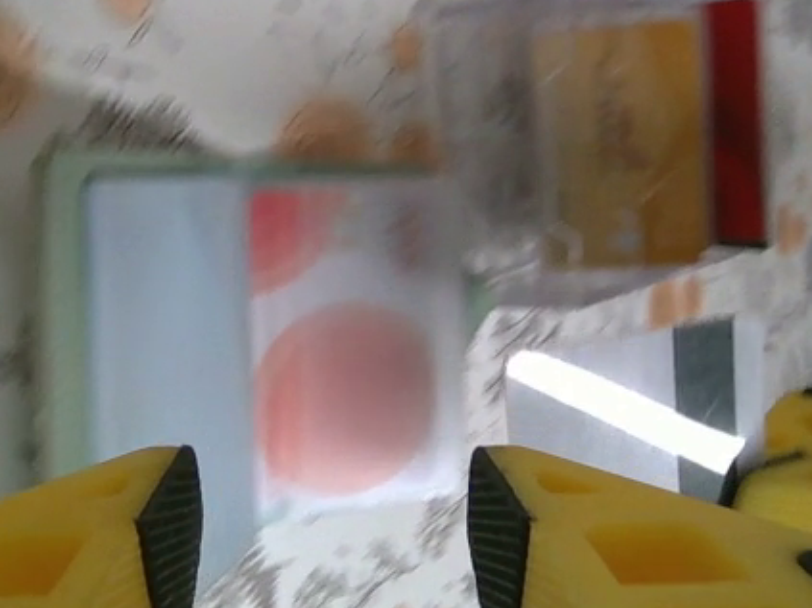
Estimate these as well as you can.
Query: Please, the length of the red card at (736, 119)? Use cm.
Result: 8.5 centimetres
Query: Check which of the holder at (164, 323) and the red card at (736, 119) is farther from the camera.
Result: the red card
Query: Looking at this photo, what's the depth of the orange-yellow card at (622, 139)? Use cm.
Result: 26.4 centimetres
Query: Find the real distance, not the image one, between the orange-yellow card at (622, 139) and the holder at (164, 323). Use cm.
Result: 17.9 centimetres
